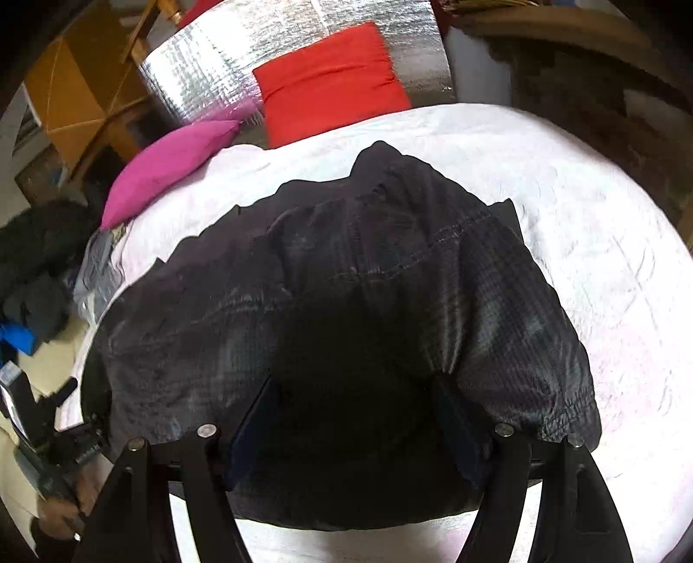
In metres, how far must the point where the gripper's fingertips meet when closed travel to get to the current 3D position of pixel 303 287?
0.053

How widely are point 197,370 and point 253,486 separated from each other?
0.218 ft

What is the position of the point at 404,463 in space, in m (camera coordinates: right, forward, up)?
(0.021, 0.091, -0.063)

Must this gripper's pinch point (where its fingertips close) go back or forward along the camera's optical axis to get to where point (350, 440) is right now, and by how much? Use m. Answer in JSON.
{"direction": "back", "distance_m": 0.031}

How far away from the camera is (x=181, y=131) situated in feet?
1.648

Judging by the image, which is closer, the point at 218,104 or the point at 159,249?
the point at 159,249

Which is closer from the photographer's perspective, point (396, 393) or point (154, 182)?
point (396, 393)

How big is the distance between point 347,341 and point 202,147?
62.4 centimetres

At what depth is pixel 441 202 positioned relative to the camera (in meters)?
0.150

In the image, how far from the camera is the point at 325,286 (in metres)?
0.136

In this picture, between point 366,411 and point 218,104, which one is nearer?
point 366,411

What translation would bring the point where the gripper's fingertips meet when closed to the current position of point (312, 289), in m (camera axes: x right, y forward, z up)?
(-0.021, 0.008, 0.044)

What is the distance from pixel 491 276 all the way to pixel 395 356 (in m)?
0.059

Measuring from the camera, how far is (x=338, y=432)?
10.1 centimetres

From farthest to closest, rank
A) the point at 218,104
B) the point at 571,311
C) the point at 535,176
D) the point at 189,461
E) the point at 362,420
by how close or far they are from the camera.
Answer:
the point at 218,104 → the point at 535,176 → the point at 571,311 → the point at 362,420 → the point at 189,461

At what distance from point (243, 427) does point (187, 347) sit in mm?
86

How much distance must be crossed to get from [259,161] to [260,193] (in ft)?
0.568

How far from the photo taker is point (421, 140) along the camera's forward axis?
1.100ft

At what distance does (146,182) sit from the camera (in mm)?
429

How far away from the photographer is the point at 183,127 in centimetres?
52.1

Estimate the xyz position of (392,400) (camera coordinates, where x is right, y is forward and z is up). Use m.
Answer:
(0.017, 0.103, -0.039)

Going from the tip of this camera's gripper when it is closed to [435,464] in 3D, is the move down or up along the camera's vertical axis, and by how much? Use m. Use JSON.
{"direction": "down", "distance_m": 0.027}

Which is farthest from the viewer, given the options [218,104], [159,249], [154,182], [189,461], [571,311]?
[218,104]

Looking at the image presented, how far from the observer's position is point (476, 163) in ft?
0.849

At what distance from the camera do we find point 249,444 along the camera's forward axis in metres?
0.074

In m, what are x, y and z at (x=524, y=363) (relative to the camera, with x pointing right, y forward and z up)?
(0.073, 0.093, -0.025)

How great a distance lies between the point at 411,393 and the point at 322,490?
5.7 centimetres
